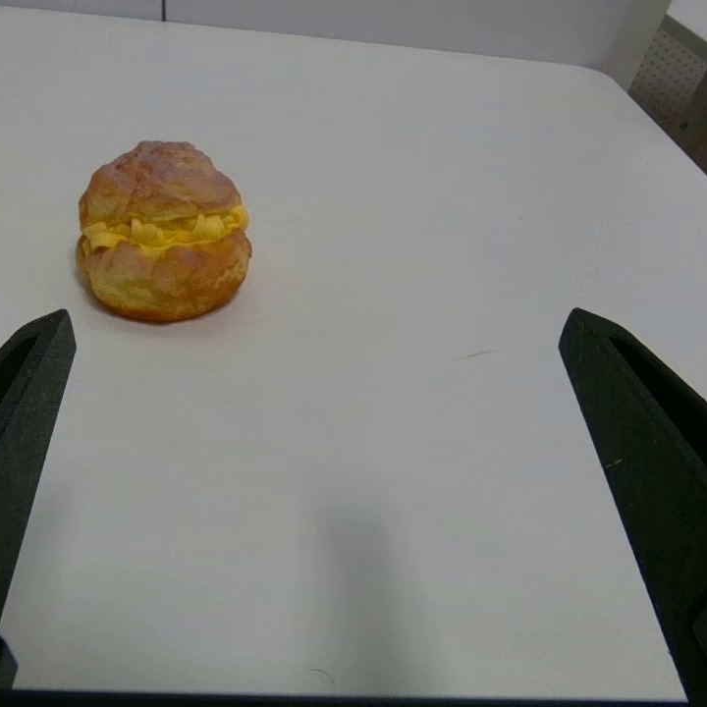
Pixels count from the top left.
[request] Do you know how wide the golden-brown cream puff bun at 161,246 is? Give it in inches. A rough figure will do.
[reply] 3 inches
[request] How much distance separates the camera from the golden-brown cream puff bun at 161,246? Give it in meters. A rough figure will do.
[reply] 0.25 meters
